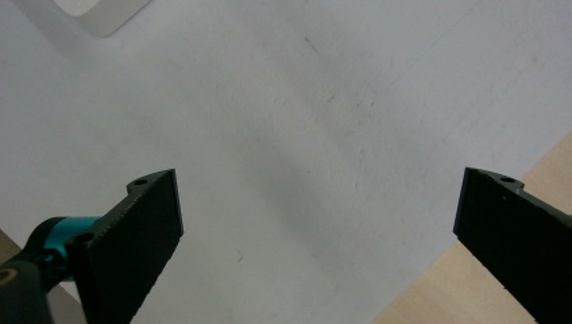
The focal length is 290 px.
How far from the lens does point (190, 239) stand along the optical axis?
7.91 inches

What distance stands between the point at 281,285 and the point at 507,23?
25.4 cm

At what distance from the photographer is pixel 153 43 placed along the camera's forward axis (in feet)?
0.640

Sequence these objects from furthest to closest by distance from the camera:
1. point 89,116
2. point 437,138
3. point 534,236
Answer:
point 437,138 → point 89,116 → point 534,236

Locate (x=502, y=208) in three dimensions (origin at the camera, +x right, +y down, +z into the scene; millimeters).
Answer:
(58, 13, 78)

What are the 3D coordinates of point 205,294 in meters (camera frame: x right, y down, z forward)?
(-0.055, 0.093, 0.203)

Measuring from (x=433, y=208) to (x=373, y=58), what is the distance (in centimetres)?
11.8

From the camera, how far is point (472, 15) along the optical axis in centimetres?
21.3

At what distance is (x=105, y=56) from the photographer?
193mm

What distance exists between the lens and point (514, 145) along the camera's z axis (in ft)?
0.717

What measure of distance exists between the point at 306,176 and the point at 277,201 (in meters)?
0.027

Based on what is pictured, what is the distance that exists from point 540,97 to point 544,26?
0.053 metres

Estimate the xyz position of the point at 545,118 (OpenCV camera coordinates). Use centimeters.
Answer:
(19.7, -3.3, 22.0)

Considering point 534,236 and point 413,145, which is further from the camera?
point 413,145

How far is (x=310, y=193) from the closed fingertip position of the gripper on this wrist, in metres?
0.096

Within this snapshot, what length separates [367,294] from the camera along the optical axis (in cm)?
21.2

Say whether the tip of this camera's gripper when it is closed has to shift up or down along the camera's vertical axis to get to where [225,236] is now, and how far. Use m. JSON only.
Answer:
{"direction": "down", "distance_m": 0.046}

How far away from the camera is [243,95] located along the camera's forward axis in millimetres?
201

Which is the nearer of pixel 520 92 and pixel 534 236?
pixel 534 236

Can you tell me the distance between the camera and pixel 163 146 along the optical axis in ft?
0.649

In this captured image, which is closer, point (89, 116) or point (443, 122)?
point (89, 116)

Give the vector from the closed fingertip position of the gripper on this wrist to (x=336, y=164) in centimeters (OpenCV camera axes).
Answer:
(2.7, -0.5, 9.5)

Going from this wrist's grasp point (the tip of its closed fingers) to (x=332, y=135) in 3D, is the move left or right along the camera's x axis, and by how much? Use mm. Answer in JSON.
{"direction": "right", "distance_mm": 24}

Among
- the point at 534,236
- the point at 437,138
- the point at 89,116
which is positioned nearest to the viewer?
the point at 534,236

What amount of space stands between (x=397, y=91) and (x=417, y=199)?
0.261 ft

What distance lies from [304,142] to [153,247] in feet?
0.454

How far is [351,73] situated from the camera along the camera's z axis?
20.7 cm
